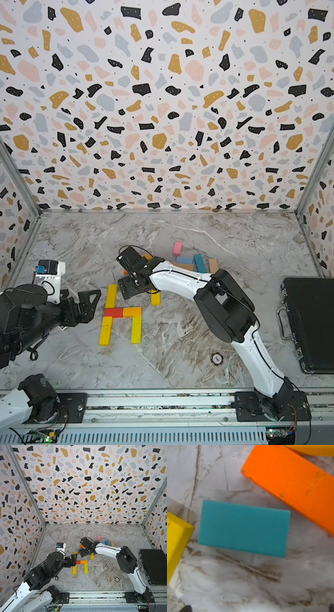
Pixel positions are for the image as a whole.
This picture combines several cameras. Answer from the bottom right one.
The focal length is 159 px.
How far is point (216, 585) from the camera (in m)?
0.121
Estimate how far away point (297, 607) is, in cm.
11.4
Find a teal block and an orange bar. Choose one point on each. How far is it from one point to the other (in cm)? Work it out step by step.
Teal block: pixel (244, 528), depth ≈ 10.5 cm
Orange bar: pixel (311, 490), depth ≈ 10.2 cm
Difference in the image plane ≈ 4.8 cm
Depth difference = 10.5 - 10.2 = 0.3 cm
Straight-line distance = √(difference in the image plane² + depth difference²) = √(4.8² + 0.3²) = 4.8 cm
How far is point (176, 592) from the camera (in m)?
0.125
